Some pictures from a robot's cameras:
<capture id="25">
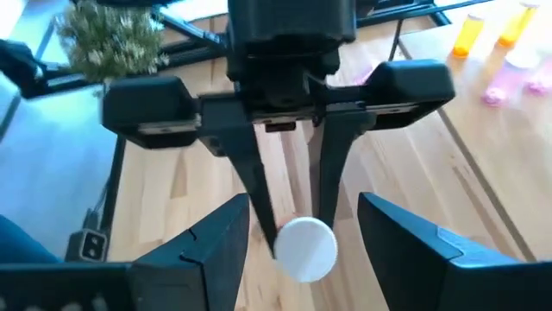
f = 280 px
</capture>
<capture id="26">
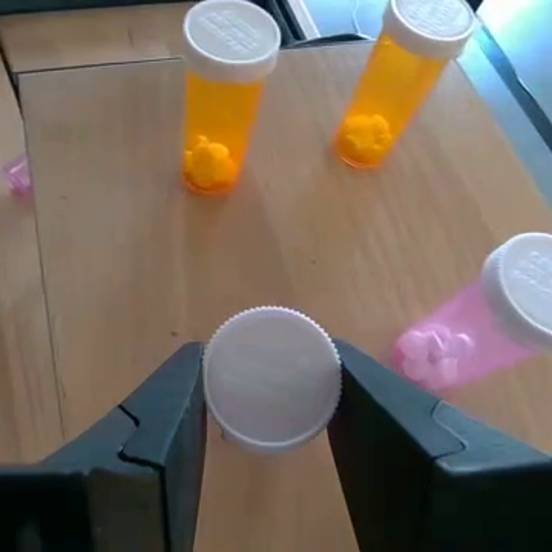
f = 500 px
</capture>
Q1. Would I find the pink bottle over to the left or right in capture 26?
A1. Right

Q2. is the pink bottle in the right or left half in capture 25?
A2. Right

